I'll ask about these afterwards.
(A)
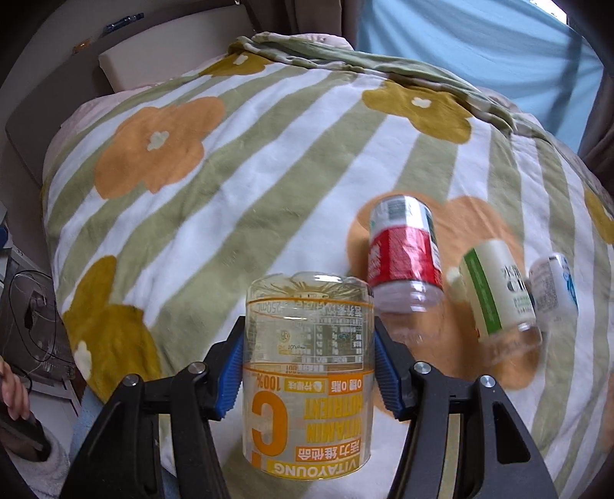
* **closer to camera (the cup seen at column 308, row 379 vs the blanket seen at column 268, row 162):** the cup
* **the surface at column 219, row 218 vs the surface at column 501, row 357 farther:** the surface at column 219, row 218
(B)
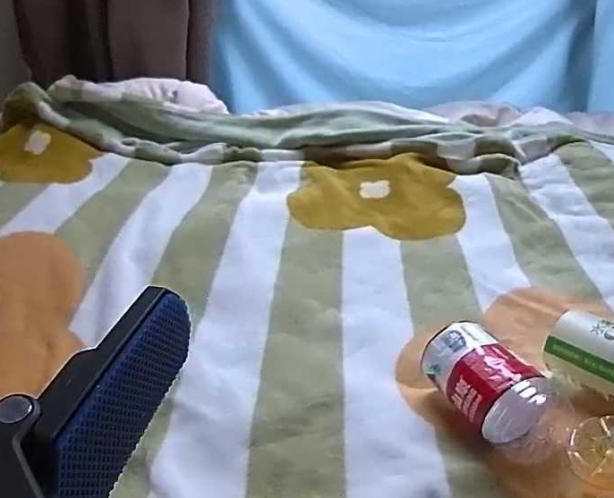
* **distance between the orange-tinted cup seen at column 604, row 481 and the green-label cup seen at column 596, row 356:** 0.153m
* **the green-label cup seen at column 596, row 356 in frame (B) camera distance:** 0.399m
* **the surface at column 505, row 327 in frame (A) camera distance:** 0.131m
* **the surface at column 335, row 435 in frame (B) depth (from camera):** 0.421m
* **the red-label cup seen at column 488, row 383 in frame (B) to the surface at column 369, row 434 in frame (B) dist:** 0.103m
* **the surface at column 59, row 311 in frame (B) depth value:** 0.535m
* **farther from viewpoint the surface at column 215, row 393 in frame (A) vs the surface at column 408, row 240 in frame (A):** the surface at column 408, row 240 in frame (A)
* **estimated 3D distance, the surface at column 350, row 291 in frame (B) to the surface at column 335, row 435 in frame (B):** 0.204m
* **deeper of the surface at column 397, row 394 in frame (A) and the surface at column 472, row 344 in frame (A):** the surface at column 472, row 344 in frame (A)
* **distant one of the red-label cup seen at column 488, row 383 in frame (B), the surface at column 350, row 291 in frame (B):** the surface at column 350, row 291 in frame (B)
